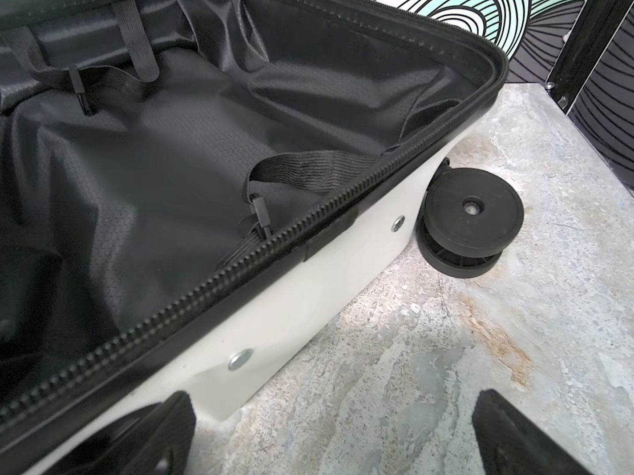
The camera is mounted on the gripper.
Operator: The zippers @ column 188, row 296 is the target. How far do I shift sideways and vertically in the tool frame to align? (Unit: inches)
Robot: The gripper should go 1.6 inches left and 1.3 inches up.
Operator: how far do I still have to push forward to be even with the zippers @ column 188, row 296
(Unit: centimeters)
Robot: Roughly 0.9 centimeters ahead of the tips.
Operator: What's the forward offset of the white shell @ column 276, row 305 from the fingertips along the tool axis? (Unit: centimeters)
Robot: Close to 3.9 centimeters.
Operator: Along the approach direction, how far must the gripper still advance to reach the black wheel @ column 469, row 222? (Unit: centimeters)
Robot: About 11.3 centimeters, forward only.
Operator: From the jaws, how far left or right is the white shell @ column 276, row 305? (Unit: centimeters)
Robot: Close to 2.1 centimeters left.
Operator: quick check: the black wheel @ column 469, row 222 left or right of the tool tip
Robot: Right for the black wheel @ column 469, row 222.
